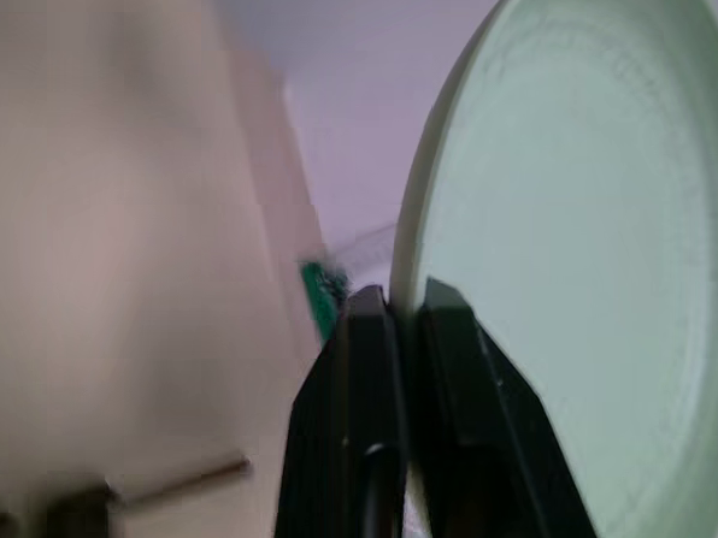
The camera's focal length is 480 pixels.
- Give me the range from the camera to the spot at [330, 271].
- 64.4 cm.
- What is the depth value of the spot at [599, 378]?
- 15.7 cm.
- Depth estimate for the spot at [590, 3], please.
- 13.3 cm.
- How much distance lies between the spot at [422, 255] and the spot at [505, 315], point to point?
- 5.7 cm.
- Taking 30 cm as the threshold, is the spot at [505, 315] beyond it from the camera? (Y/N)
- N.
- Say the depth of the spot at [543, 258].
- 13.8 cm.
